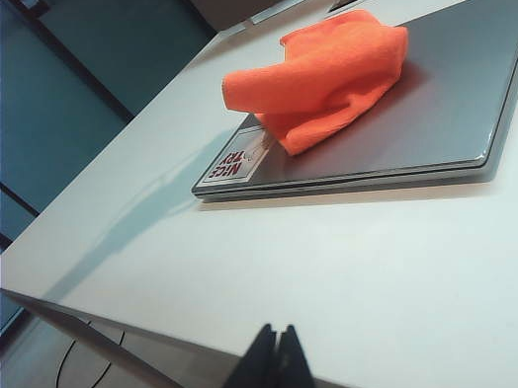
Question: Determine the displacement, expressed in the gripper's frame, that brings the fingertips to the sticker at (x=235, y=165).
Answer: Measured from the fingertips in the gripper frame, the sticker at (x=235, y=165) lies 0.086 m to the left, 0.153 m down and 0.327 m forward.

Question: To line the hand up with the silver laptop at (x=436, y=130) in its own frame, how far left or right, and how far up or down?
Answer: You'd move 0.084 m to the right and 0.059 m down.

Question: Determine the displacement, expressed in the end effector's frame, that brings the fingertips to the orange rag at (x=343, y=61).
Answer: In gripper coordinates, the offset from the fingertips to the orange rag at (x=343, y=61) is 0.020 m to the right, 0.036 m down and 0.299 m forward.

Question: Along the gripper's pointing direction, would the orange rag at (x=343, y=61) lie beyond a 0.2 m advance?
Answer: Yes.

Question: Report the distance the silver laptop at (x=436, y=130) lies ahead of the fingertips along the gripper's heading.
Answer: About 0.220 m.

